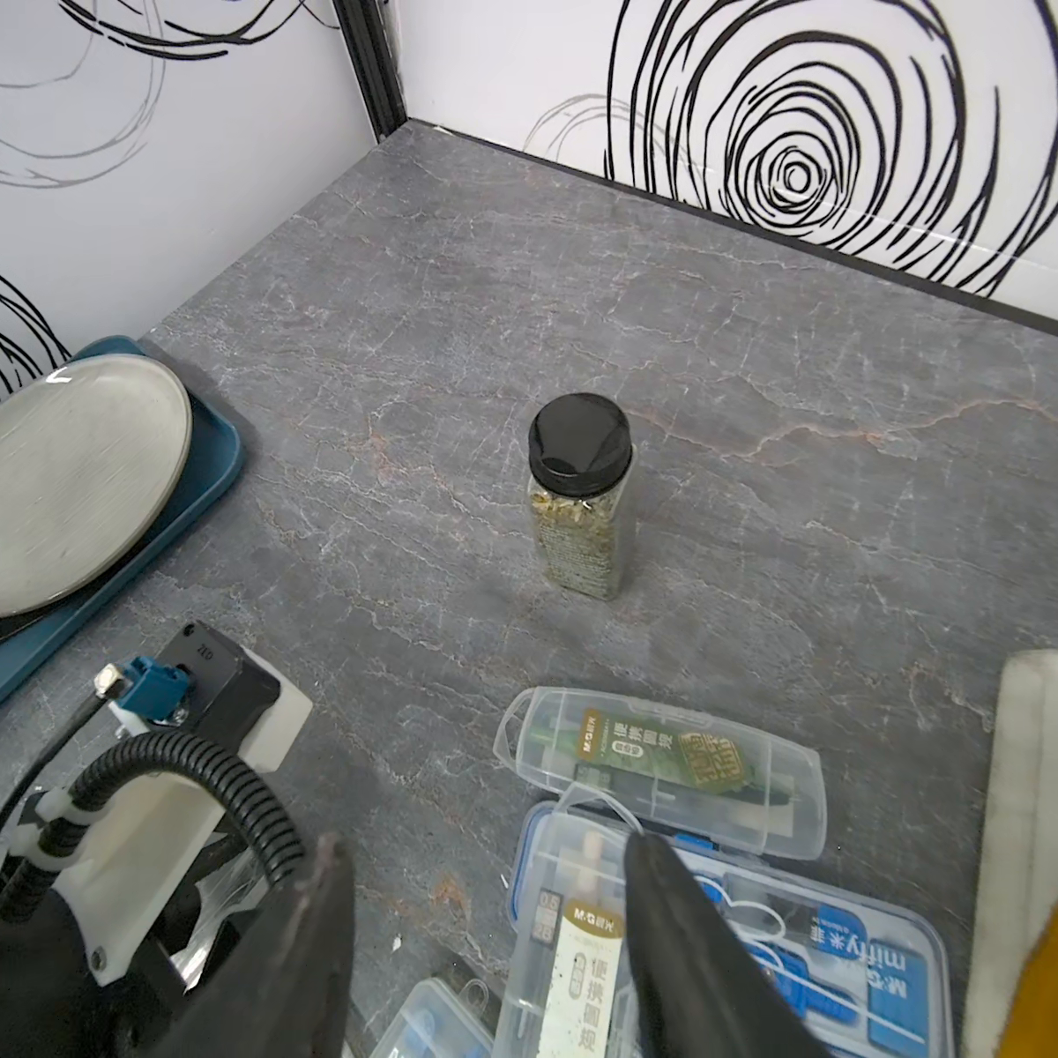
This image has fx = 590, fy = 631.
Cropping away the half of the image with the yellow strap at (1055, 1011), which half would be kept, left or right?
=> left
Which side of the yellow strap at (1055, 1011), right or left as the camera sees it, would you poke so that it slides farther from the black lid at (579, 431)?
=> left
